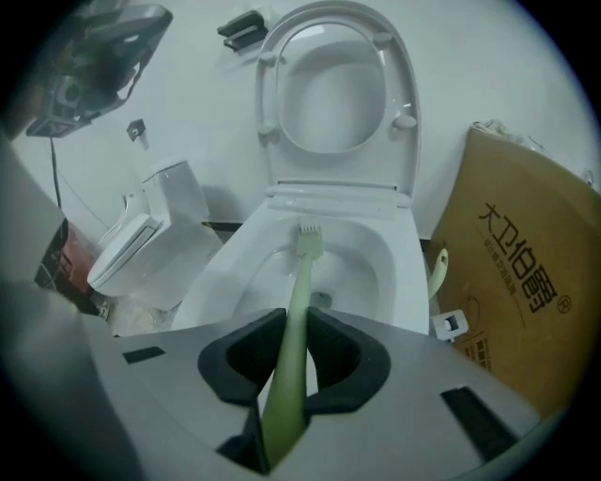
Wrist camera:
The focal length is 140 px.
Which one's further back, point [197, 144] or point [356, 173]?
point [197, 144]
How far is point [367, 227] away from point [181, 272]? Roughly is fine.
0.91 m
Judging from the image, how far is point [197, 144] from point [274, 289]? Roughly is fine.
0.92 m
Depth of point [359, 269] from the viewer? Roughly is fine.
0.32 m
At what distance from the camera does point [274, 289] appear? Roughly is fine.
0.36 m
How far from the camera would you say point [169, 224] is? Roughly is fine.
0.49 m
